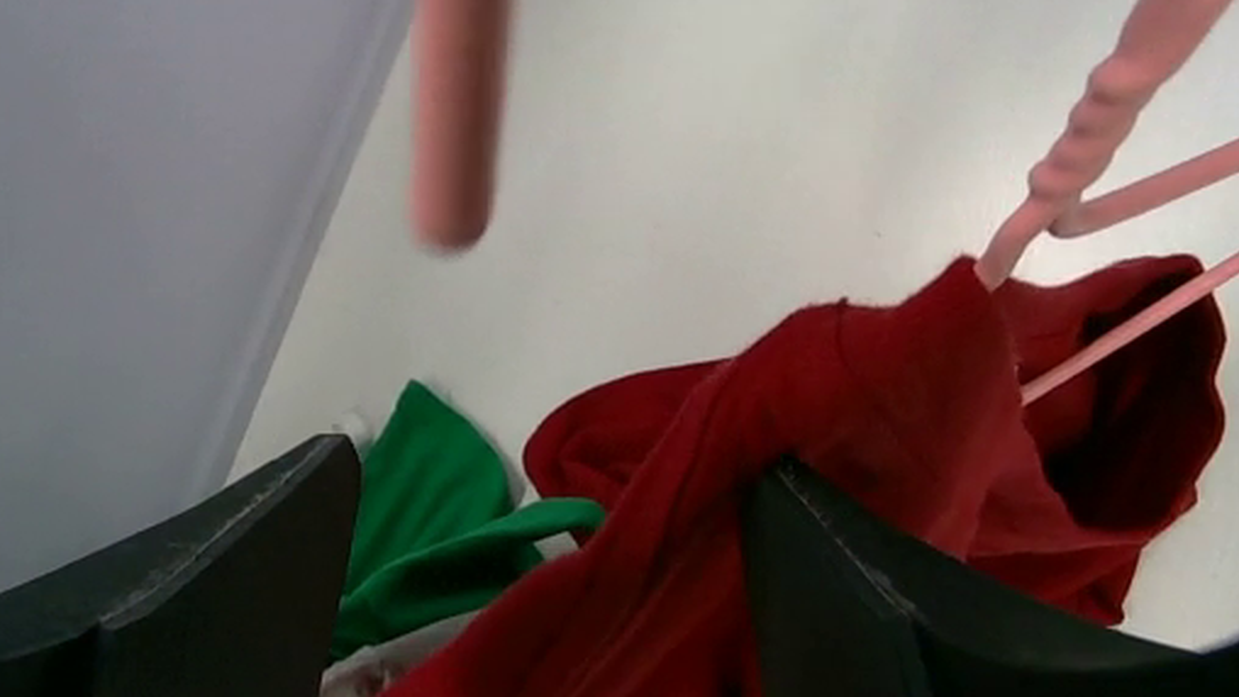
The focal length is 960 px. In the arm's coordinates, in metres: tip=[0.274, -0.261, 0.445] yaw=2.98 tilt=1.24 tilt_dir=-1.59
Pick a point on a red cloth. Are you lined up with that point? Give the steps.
Red cloth: at (859, 405)
Where the gripper would land, going straight down: (868, 616)
Offset right in the image ~ 0.049 m
Offset up in the image ~ 0.003 m
Image right, in the arm's axes = (cos(yaw), sin(yaw)) = (cos(2.98), sin(2.98)) = (-0.987, 0.161)
Image up, in the arm's axes = (-sin(yaw), cos(yaw)) = (-0.161, -0.987)
Move = offset right * image right + offset up * image up = 0.049 * (-0.987, 0.161) + 0.003 * (-0.161, -0.987) = (-0.049, 0.005) m
Target = tip + move = (0.274, -0.261) + (-0.049, 0.005) = (0.225, -0.256) m
Distance to move = sqrt((-0.049)**2 + 0.005**2) = 0.049 m
Lined up (within 0.02 m)? 0.049 >= 0.02, so no
